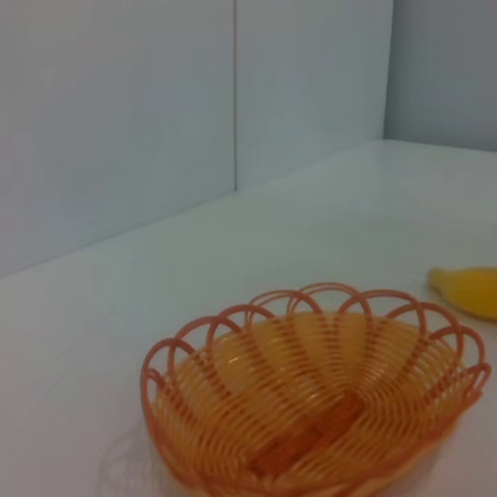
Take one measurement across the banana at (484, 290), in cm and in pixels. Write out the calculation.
Real size ≈ 3.4 cm
Opposite edges: (484, 268), (484, 319)
Size in pixels = 319 - 268 = 51 px
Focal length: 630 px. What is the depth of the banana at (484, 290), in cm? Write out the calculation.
Depth = focal length * real size / size in pixels = 630 * 3.4 / 51 = 42.0 cm
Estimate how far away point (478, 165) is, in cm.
78.2
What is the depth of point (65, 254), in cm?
54.8
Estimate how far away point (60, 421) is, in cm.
33.1
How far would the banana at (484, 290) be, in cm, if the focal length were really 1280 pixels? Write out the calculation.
Depth = focal length * real size / size in pixels = 1280 * 3.4 / 51 = 85.3 cm
